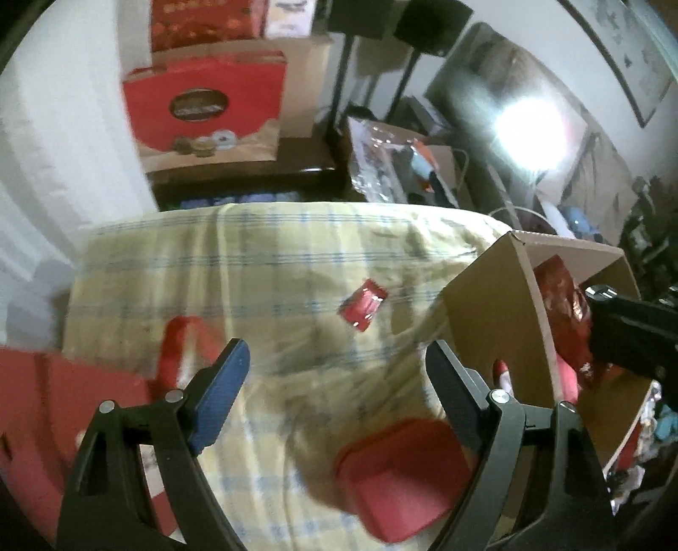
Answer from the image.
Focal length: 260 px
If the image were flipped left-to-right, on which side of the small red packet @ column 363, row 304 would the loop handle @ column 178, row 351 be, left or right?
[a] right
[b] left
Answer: a
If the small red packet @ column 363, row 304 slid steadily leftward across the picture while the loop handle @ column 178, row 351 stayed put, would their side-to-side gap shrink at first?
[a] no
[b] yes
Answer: b
